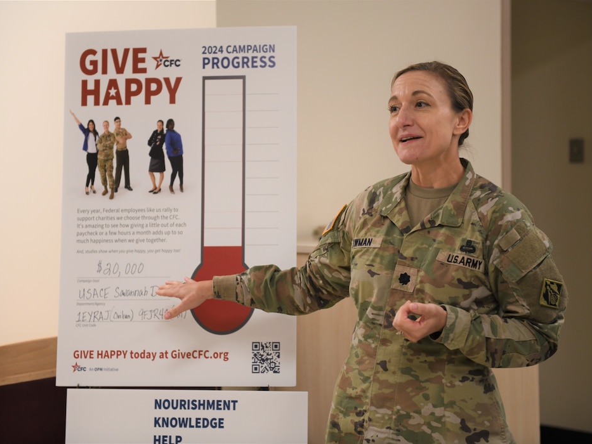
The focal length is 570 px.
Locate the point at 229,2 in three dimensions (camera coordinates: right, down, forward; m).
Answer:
(-0.30, -0.99, 2.56)

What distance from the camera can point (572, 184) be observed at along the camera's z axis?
350 cm

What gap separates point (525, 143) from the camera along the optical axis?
141 inches

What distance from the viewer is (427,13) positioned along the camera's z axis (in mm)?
2625

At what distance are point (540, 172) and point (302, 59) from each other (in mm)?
1826

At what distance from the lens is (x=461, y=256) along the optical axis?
132cm

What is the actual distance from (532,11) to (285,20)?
183 centimetres

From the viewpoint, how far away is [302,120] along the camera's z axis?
264 cm

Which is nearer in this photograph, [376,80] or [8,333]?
[376,80]

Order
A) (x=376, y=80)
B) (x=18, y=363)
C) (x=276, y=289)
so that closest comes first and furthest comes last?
(x=276, y=289) < (x=18, y=363) < (x=376, y=80)

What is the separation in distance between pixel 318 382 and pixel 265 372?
800 mm

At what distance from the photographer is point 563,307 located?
1.30 metres

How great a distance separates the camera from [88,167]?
181cm

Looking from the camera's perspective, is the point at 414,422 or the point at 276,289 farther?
the point at 276,289

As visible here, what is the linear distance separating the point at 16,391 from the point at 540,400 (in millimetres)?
2929

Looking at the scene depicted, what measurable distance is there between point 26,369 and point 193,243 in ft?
3.37

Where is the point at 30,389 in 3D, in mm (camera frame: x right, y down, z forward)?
(-1048, 659, 2248)

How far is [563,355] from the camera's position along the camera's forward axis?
3465 millimetres

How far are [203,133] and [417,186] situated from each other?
697mm

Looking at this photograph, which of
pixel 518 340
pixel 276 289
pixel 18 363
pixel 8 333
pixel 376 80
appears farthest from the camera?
pixel 8 333

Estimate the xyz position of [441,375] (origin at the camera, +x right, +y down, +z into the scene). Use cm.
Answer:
(34, 36, 132)

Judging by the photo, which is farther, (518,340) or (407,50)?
(407,50)

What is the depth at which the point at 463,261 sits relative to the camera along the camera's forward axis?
4.31 feet
